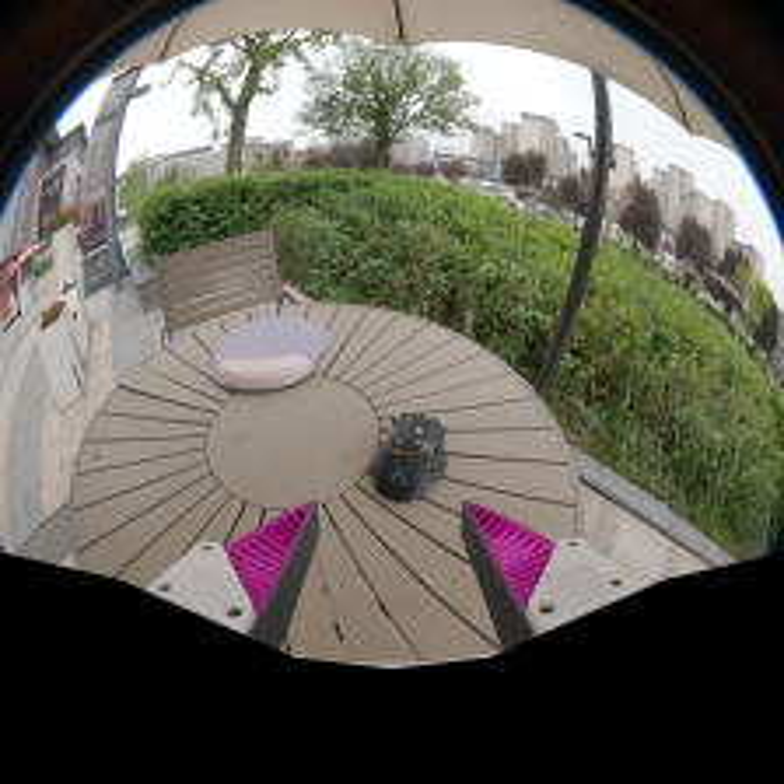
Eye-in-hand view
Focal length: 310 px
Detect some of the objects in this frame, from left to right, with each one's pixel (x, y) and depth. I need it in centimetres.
brown wooden chair: [211, 281]; 93.7 cm
black computer mouse: [414, 456]; 33.7 cm

